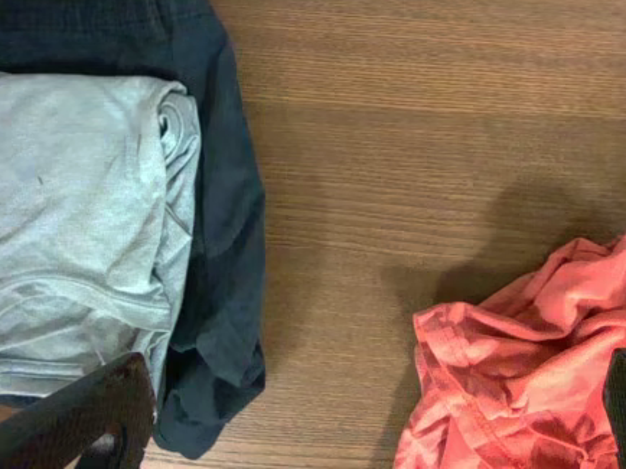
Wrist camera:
side offset from the jaws to the grey shirt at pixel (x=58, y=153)	8.1 in left
the grey shirt ahead of fingertips along the tool axis	8.2 in
